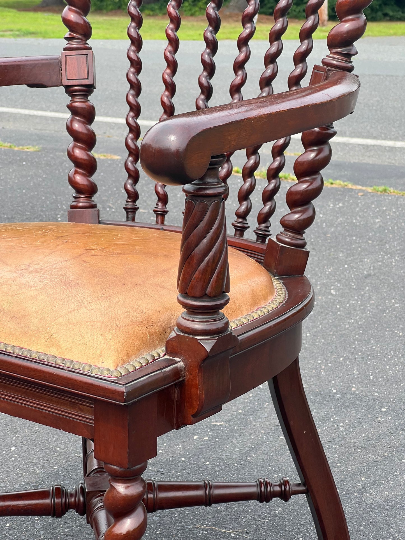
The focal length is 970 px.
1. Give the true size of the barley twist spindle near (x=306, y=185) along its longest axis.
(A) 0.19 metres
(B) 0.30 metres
A
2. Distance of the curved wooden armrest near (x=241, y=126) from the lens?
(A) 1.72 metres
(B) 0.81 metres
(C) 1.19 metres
C
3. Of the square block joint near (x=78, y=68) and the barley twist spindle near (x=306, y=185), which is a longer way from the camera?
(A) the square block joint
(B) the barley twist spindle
A
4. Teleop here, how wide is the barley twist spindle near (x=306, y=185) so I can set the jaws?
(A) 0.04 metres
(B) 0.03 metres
A
